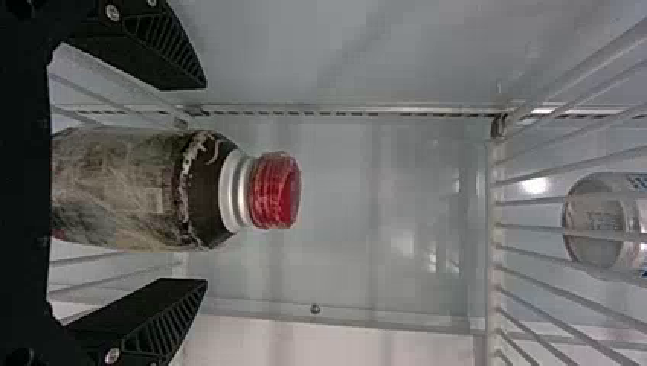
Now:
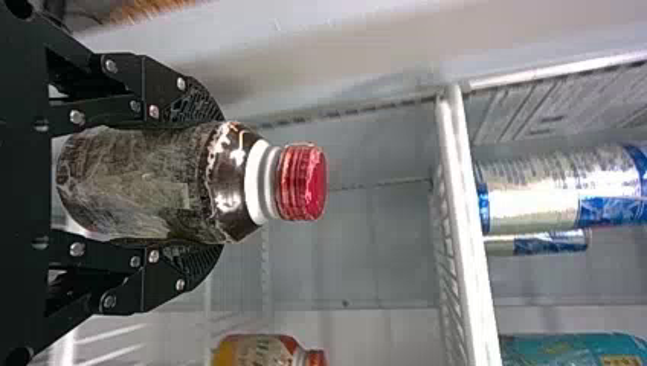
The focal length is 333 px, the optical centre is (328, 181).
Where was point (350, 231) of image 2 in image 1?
[337, 190]
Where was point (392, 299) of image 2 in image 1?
[396, 311]
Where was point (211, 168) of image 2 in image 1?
moved
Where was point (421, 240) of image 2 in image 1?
[457, 219]
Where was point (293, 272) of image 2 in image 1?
[231, 249]
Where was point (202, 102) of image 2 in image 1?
moved
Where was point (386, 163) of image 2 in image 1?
[467, 50]
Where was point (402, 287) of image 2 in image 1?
[414, 293]
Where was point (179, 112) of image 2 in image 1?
moved
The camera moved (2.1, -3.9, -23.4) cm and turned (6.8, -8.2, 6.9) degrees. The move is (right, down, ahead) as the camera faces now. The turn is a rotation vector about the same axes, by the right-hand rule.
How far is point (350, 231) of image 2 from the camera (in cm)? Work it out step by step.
In image 1: (337, 190)
Lens distortion: small
With the camera's turn undone = (337, 190) rotated by (-6.8, 8.2, -6.9) degrees = (389, 226)
Disparity in x = 389 - 350 = 39 px
Pixels from centre = 389 - 328 = 61 px
Depth = (focal length * move right - pixels from centre * move ahead) / disparity = (333 * 2.1 - 61 * (-23.4)) / 39 = (699.3 - (-1427.4)) / 39 = 2126.7 / 39 = 54.5 cm
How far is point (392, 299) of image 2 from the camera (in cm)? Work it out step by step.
In image 1: (396, 311)
Lens distortion: small
With the camera's turn undone = (396, 311) rotated by (-6.8, 8.2, -6.9) degrees = (472, 353)
Disparity in x = 472 - 392 = 80 px
Pixels from centre = 472 - 328 = 144 px
Depth = (focal length * move right - pixels from centre * move ahead) / disparity = (333 * 2.1 - 144 * (-23.4)) / 80 = (699.3 - (-3369.6)) / 80 = 4068.9 / 80 = 50.9 cm
